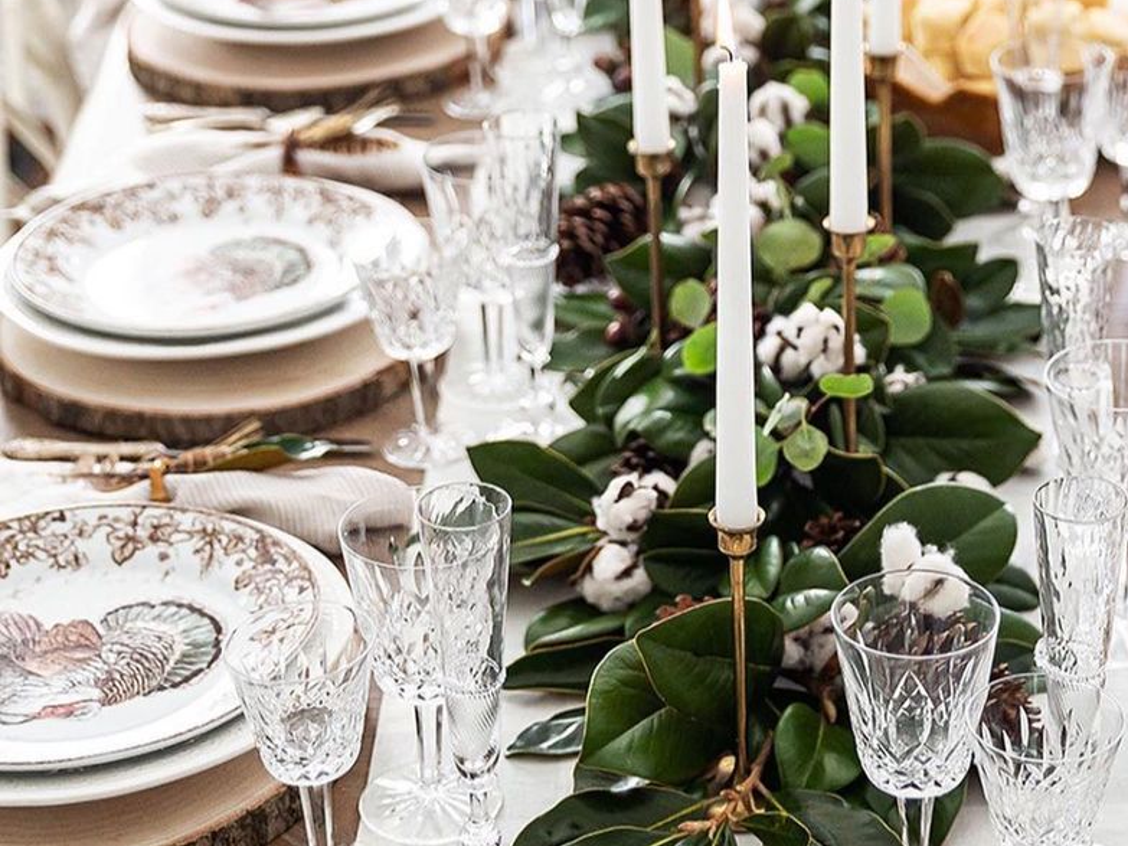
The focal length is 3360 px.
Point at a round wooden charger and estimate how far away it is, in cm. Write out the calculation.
Position in the image: (291, 68)
Edges: (130, 68), (467, 68)
Span in pixels = 467 - 130 = 337 px
Physical span ≈ 28.5 cm
Depth = focal length * physical span / span in pixels = 3360 * 28.5 / 337 = 284.2 cm
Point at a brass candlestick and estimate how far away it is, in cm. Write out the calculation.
Position in the image: (739, 555)
Edges: (735, 526), (742, 780)
Span in pixels = sqrt((742 - 735)^2 + (780 - 526)^2) = 254 px
Physical span ≈ 12.5 cm
Depth = focal length * physical span / span in pixels = 3360 * 12.5 / 254 = 165.4 cm
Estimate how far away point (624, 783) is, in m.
1.777
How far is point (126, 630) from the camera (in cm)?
191.7
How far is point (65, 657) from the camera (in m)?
1.893
